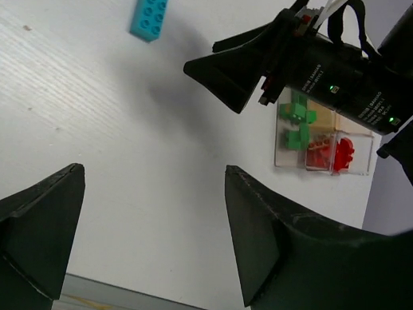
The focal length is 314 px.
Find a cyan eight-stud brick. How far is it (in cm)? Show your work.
Location: (150, 9)
Edge pixels: (135, 6), (164, 15)
Span in the image = √((164 - 135)² + (15 - 6)²) = 30 px
Actual span ≈ 3.7 cm
Depth = focal length · actual span / span in the image = 314 · 3.7 / 30 = 38.7 cm
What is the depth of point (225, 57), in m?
0.301
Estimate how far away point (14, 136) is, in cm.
30.4
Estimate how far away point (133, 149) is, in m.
0.383
